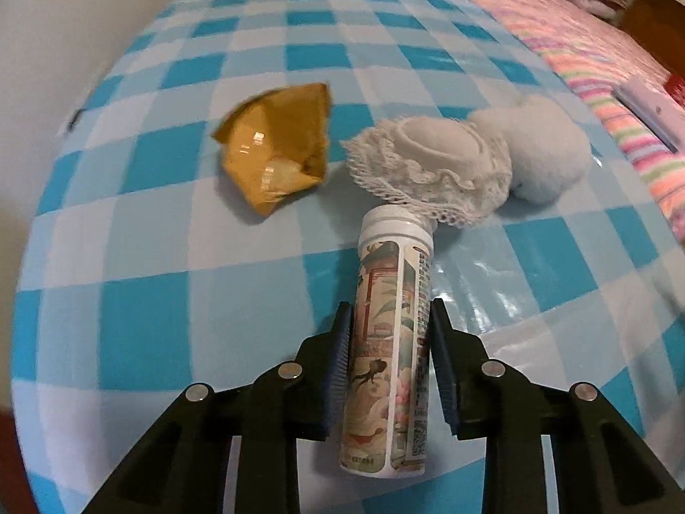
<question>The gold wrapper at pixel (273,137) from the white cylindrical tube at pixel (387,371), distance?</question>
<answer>13.3 centimetres</answer>
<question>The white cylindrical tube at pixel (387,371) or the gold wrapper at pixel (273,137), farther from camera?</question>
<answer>the gold wrapper</answer>
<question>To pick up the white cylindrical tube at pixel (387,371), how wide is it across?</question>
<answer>2.6 centimetres</answer>
